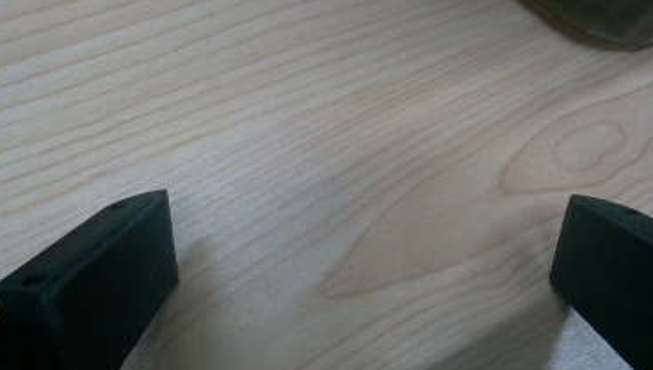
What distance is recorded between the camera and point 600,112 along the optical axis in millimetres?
117

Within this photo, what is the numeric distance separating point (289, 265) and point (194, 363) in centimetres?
3.1

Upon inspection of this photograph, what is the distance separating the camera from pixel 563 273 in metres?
0.082

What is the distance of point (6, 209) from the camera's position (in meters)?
0.103

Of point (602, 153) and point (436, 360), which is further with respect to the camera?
point (602, 153)

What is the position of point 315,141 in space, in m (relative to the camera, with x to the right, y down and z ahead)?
(-0.003, -0.013, 0.113)

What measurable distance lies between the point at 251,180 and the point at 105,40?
0.245 ft

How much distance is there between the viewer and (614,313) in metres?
0.068

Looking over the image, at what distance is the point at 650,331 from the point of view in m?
0.061

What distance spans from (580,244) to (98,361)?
9.0 cm

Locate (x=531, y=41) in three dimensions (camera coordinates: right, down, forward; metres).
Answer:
(0.069, -0.048, 0.129)

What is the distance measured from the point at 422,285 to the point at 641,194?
67 millimetres

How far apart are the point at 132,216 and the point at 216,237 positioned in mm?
29

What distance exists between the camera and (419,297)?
0.094 metres

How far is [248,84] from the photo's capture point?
0.121 metres

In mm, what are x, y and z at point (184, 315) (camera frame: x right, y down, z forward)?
(-34, 31, 92)

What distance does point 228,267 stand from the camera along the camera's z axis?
0.318ft

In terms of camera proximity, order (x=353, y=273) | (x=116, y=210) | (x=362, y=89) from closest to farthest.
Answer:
1. (x=116, y=210)
2. (x=353, y=273)
3. (x=362, y=89)

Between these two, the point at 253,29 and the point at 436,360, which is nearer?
the point at 436,360

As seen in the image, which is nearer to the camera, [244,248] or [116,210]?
[116,210]

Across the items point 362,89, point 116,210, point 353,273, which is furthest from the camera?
point 362,89

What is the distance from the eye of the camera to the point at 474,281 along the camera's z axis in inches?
3.76

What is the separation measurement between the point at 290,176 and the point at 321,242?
0.021 metres
